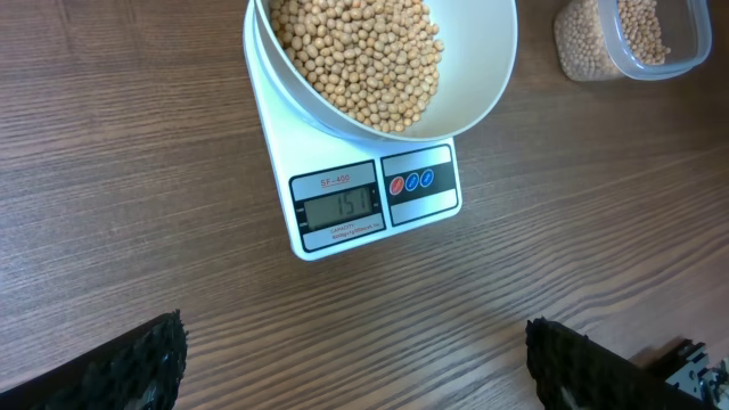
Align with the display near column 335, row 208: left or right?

It's left for the display near column 335, row 208.

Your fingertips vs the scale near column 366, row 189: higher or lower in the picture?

In the picture, the fingertips appear lower than the scale near column 366, row 189.

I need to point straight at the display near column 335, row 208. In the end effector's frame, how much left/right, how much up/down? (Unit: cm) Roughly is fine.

It's 2cm to the left and 5cm down.

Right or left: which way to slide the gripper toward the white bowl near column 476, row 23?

Right, that's it.

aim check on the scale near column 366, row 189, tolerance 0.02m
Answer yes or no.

No

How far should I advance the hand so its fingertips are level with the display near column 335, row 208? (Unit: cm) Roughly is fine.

Looks like 17cm.

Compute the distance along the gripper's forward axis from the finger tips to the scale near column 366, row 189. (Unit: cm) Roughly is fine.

About 19cm.

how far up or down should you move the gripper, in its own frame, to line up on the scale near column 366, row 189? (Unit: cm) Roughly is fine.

Move 4cm down.

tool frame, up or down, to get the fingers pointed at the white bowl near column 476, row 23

The gripper should go up.

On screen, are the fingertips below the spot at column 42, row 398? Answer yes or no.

No.

